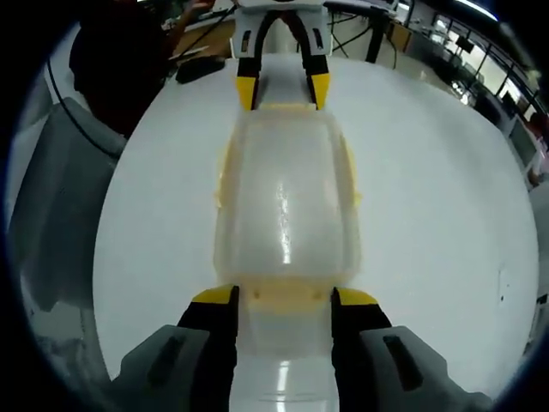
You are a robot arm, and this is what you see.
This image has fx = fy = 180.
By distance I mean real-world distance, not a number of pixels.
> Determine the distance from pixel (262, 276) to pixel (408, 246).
Close to 0.127 m.
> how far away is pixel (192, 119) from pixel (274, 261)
Estimated: 0.200 m.
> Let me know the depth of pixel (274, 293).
0.121 m, roughly.
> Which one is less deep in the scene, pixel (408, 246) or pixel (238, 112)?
It looks like pixel (408, 246) is nearer.
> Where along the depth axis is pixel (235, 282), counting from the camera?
0.124 m or so.
